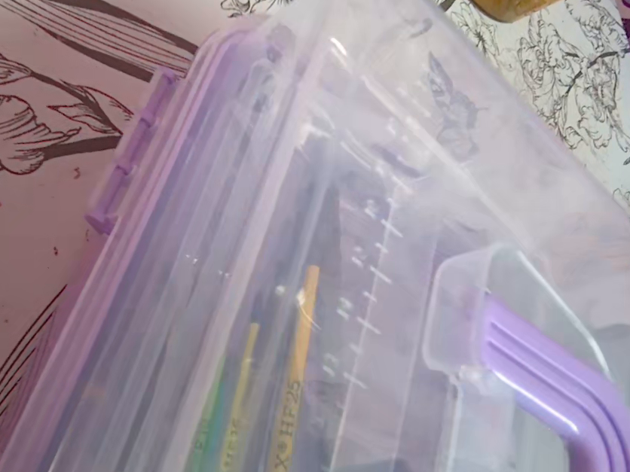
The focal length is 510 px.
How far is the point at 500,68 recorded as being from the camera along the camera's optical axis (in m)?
0.42

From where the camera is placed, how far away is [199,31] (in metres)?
0.24

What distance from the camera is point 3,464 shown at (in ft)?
0.33

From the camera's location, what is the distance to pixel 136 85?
210mm

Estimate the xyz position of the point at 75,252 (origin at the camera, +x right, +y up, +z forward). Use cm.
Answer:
(-9.2, -0.6, 18.2)

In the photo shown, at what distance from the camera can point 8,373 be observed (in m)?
0.16

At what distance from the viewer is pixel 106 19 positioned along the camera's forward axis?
0.20 m

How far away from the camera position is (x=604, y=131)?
1.700ft

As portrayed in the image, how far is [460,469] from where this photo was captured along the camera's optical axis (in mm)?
235

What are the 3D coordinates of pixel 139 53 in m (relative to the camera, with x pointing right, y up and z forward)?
(-0.078, 0.076, 0.213)

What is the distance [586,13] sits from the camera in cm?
54.2
